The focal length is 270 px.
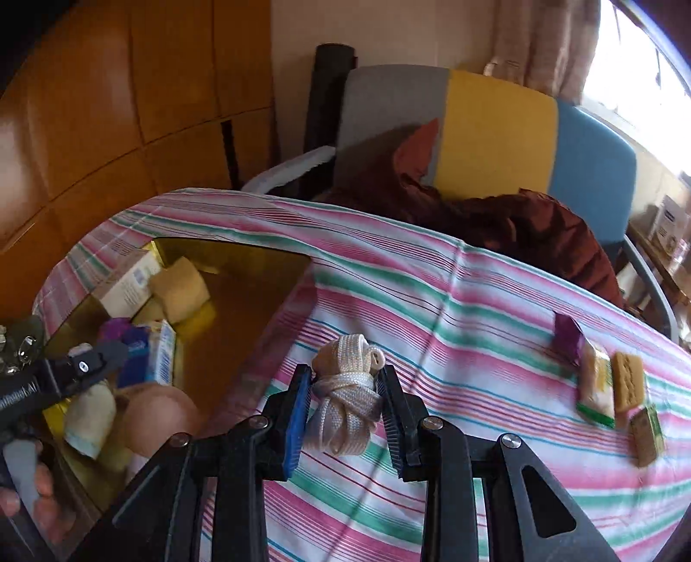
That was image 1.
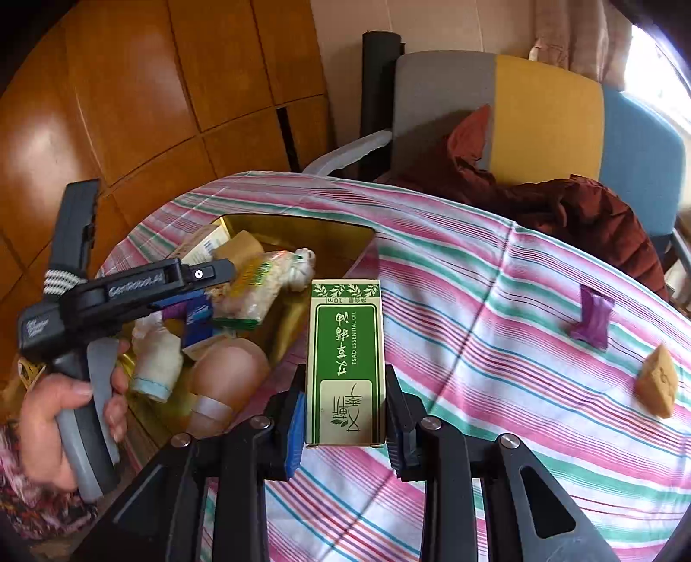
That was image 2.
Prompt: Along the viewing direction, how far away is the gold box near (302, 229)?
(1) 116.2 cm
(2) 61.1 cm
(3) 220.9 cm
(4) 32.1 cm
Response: 4

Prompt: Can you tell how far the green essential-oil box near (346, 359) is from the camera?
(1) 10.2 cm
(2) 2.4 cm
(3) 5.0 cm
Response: 1

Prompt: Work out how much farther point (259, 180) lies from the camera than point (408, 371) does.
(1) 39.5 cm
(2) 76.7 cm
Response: 1

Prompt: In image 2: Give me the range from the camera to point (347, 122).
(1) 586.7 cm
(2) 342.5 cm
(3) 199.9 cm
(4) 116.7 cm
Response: 4

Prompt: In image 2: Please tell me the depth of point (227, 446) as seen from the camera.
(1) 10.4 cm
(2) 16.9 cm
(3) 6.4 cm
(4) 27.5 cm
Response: 3

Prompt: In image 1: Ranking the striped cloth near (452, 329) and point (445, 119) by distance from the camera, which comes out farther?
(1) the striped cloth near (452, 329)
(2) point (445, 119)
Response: 2

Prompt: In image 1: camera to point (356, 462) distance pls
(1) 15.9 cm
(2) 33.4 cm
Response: 1

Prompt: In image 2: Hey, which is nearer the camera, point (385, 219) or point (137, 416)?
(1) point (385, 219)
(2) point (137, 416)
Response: 2

